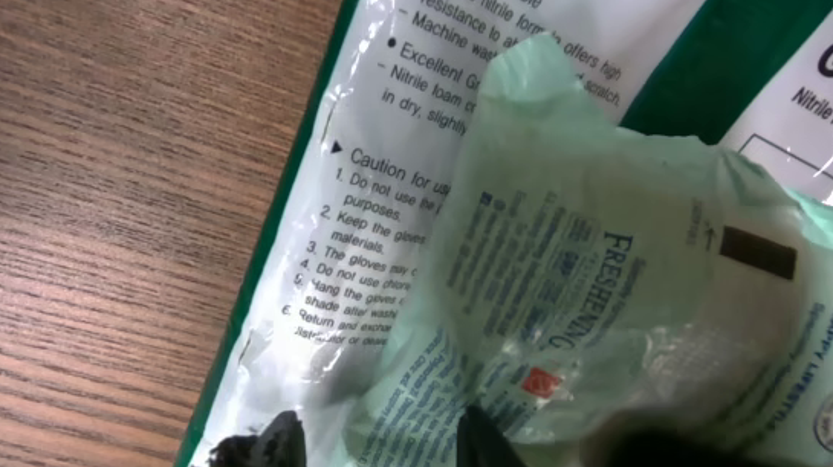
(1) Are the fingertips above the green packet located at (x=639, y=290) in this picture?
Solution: no
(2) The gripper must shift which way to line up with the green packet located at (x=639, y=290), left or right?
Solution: right
